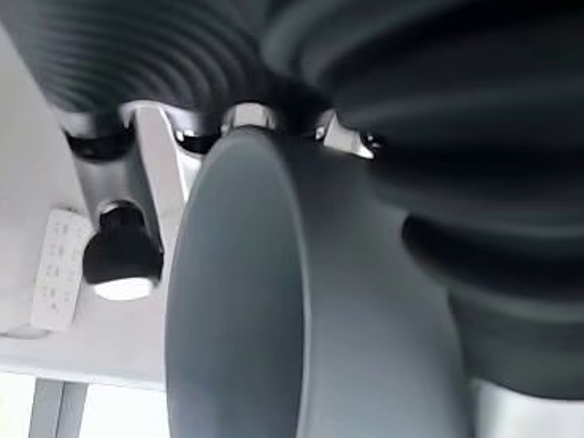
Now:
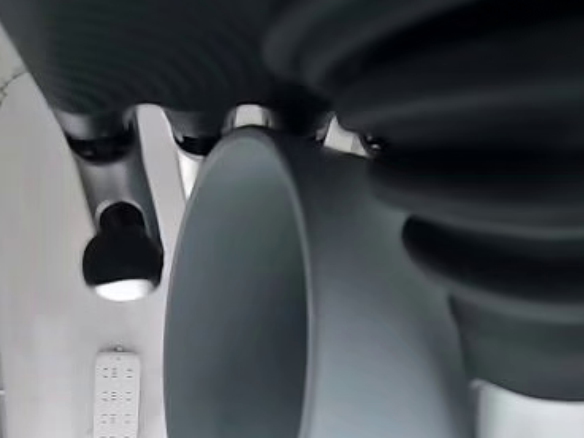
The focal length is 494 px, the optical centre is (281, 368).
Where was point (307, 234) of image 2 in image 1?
on the gripper
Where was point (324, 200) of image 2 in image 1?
on the gripper
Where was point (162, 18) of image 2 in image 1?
on the gripper
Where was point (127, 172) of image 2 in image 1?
on the gripper
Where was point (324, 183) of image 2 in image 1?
on the gripper
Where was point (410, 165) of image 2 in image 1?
on the gripper
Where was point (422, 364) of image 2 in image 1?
moved
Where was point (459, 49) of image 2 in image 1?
on the gripper
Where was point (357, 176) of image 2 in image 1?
on the gripper
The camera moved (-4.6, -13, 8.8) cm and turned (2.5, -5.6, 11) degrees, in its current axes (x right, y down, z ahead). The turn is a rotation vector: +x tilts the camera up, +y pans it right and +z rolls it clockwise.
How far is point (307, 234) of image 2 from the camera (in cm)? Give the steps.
Same point in image 1: it moves with the camera, so can't triangulate
Depth ≈ 8.1 cm
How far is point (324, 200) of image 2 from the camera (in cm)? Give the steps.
Same point in image 1: it moves with the camera, so can't triangulate
Depth ≈ 8.5 cm
